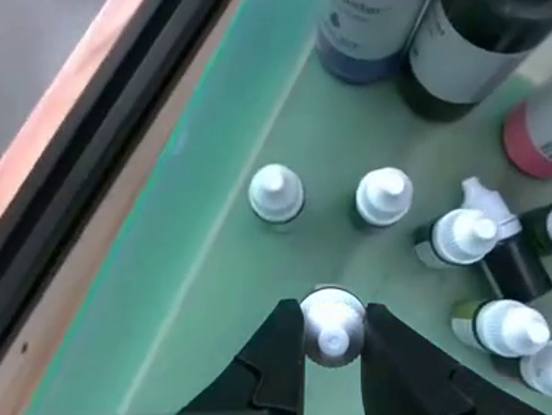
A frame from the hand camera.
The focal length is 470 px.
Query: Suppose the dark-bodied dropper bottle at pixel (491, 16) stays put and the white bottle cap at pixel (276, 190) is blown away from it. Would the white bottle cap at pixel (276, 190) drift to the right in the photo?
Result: no
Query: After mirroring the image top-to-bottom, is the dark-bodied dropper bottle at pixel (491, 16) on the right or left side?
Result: right
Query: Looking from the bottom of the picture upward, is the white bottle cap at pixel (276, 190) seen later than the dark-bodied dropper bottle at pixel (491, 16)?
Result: no
